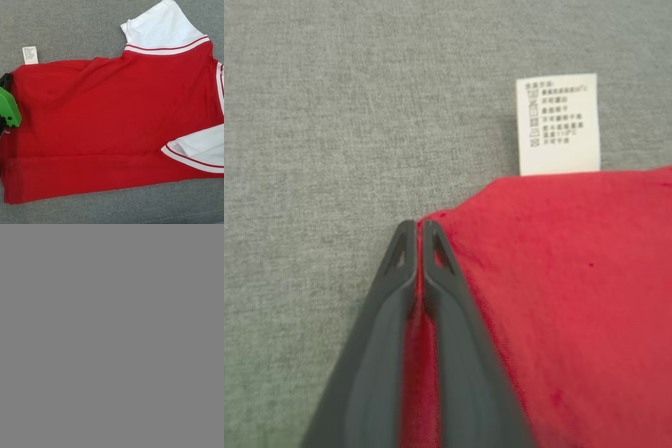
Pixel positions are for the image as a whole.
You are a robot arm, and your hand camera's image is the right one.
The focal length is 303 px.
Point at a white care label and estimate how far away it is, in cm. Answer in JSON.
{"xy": [557, 123], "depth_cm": 10.2}
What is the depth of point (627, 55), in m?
0.141
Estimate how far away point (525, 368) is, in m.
0.084
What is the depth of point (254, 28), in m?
0.125
